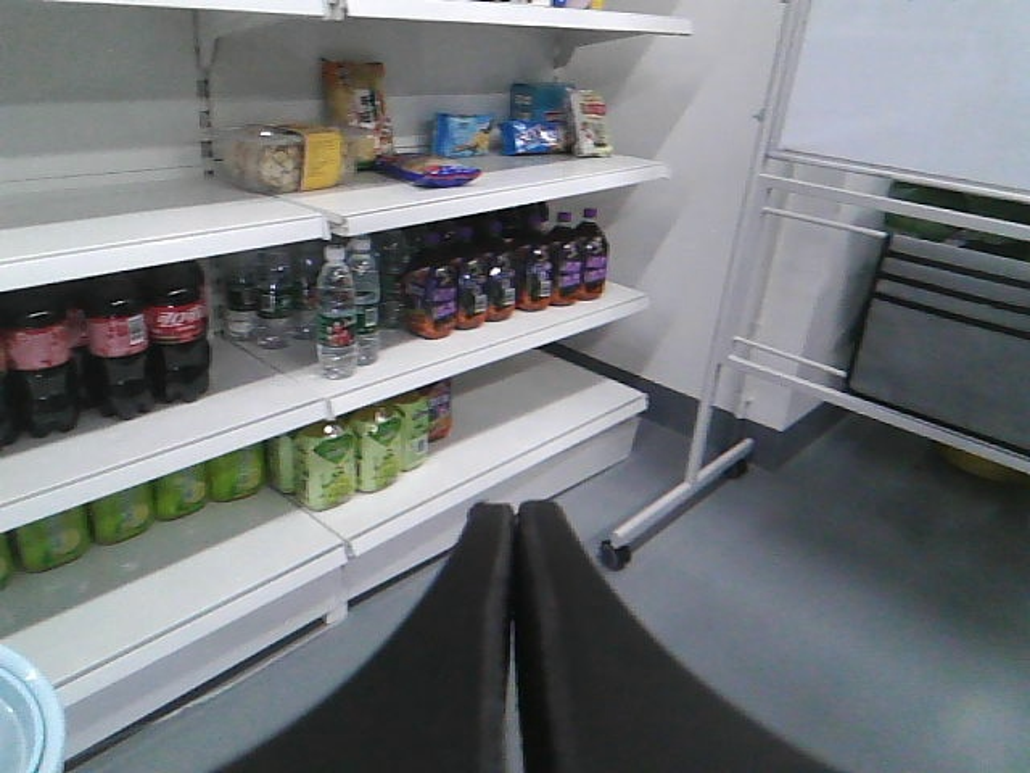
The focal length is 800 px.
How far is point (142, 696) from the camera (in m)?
1.161
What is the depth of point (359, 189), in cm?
132.9
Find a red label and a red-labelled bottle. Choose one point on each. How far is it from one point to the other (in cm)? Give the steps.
Red label: at (34, 350), depth ~ 105.7 cm
Red-labelled bottle: at (177, 310), depth ~ 116.1 cm
Offset across the image ~ 15.6 cm
Depth offset = 116.1 - 105.7 = 10.4 cm
Straight-line distance = sqrt(offset across the image**2 + depth offset**2) = sqrt(15.6**2 + 10.4**2) = 18.7 cm
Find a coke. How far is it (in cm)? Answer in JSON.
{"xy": [116, 322], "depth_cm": 110.8}
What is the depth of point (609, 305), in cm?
176.7
